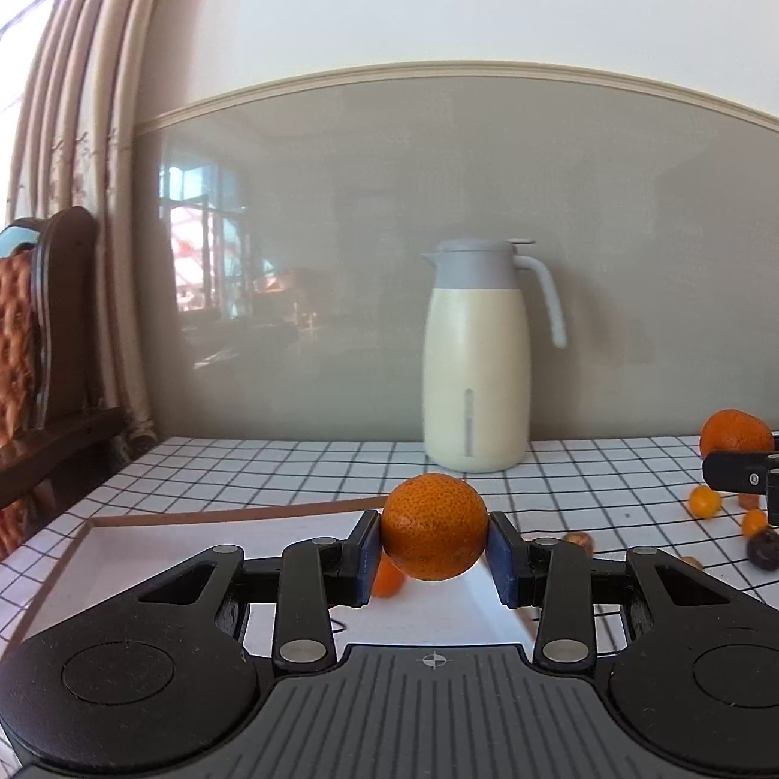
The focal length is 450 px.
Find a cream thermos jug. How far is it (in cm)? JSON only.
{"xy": [475, 354], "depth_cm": 49.3}
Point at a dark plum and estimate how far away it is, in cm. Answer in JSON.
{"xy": [765, 548], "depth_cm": 29.7}
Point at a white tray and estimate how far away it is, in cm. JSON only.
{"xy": [136, 558], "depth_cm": 32.4}
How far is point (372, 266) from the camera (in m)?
0.608
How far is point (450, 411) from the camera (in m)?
0.513
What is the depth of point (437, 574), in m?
0.133
